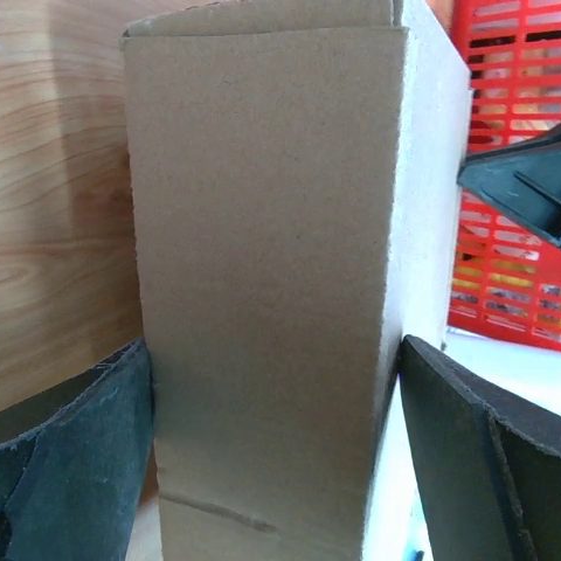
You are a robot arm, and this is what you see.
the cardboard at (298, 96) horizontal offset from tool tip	0.004 m right
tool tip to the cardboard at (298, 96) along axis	0.011 m
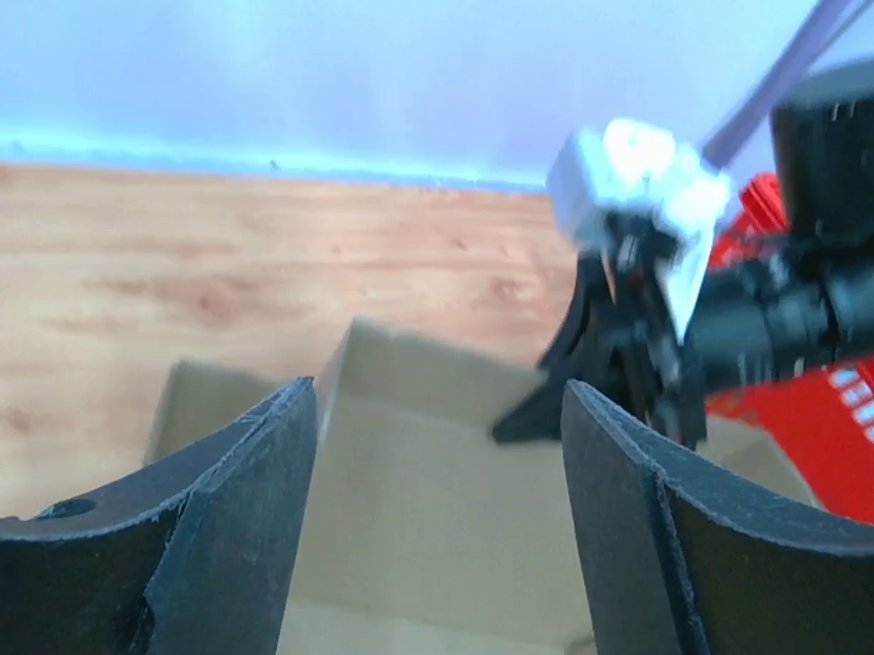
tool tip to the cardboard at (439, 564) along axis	0.041 m
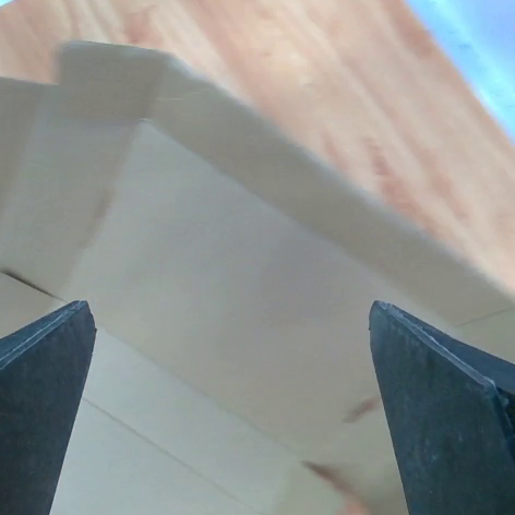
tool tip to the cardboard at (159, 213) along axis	0.159 m
